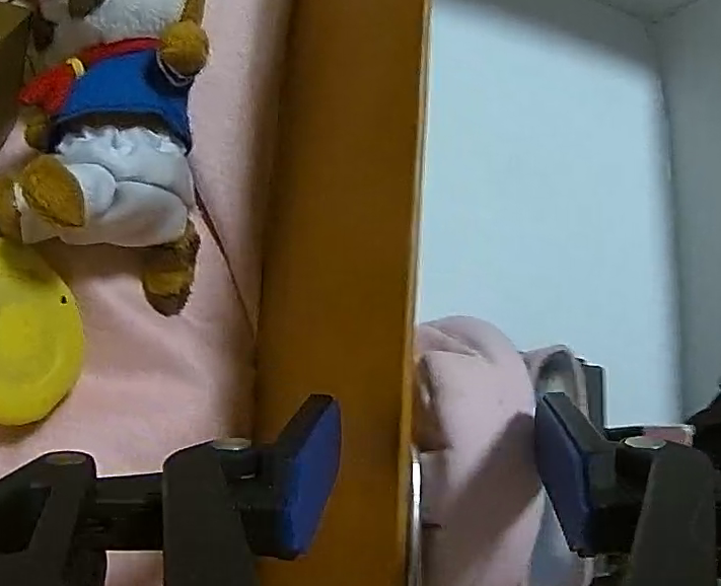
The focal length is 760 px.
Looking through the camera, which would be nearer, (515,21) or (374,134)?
(374,134)

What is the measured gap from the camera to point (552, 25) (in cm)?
36.9

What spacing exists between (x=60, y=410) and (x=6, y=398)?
23mm

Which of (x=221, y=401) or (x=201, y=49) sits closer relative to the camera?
(x=201, y=49)

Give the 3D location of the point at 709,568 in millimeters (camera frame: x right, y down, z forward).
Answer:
(36, 30, 70)

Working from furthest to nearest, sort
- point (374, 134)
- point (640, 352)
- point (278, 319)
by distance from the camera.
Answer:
point (640, 352), point (278, 319), point (374, 134)

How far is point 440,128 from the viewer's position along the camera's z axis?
1.076 ft

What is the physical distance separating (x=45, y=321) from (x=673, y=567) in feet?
0.652

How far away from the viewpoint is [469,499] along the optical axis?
0.562ft

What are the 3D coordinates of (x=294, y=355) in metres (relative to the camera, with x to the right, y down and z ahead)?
(-0.021, 0.020, 0.236)

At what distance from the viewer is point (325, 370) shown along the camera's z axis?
213 mm

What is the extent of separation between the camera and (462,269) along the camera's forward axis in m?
0.320

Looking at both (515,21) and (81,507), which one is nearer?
(81,507)

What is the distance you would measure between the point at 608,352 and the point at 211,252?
0.193 m

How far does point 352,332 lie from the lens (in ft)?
0.659

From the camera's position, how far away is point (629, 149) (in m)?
0.379

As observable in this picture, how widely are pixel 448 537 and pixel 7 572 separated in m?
0.121

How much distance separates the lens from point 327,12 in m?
0.261

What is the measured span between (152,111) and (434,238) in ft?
0.465

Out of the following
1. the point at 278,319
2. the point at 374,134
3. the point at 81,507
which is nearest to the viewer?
the point at 81,507

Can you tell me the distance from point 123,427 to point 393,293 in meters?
0.111

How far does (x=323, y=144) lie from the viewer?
0.240m

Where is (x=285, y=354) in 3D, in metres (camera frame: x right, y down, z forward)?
(-0.024, 0.020, 0.241)
